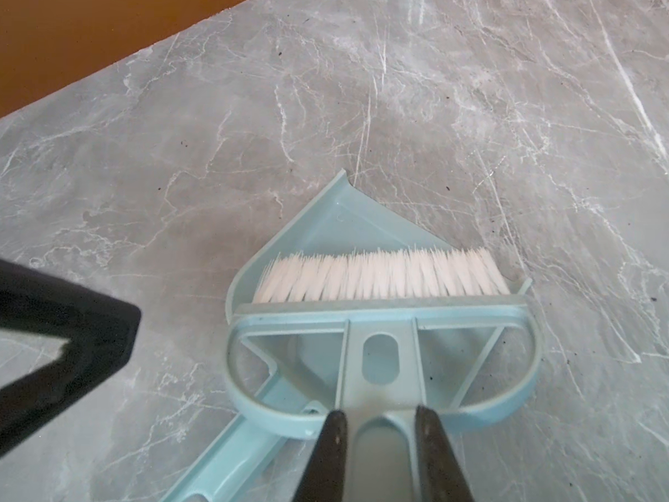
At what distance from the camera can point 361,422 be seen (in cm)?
8.6

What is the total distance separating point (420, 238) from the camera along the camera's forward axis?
0.734 ft

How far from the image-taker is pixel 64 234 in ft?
0.856

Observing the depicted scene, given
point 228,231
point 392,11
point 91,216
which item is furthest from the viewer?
point 392,11

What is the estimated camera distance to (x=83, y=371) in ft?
0.305

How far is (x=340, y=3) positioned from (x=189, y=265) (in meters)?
0.290

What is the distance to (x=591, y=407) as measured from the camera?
169 millimetres

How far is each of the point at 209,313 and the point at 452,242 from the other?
0.471ft

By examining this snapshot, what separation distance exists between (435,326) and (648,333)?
0.142 m

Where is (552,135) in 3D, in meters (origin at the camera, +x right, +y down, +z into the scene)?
(0.159, -0.078, 0.249)

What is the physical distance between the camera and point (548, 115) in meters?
0.259

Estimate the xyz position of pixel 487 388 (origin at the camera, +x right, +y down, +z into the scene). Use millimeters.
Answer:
(75, 62, 179)

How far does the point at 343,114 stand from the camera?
0.284 meters

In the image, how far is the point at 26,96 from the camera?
0.354m

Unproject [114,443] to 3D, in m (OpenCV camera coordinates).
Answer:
(-0.099, 0.082, 0.196)

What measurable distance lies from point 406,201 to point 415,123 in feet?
0.228

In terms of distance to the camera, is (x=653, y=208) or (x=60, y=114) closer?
(x=653, y=208)

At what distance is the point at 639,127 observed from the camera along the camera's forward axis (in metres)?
0.242

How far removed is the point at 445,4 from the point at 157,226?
1.056 ft

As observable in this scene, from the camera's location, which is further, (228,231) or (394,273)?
(228,231)

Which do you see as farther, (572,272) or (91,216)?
(91,216)

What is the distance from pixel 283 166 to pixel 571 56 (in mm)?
261

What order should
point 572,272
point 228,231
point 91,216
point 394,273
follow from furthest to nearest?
point 91,216 → point 228,231 → point 572,272 → point 394,273
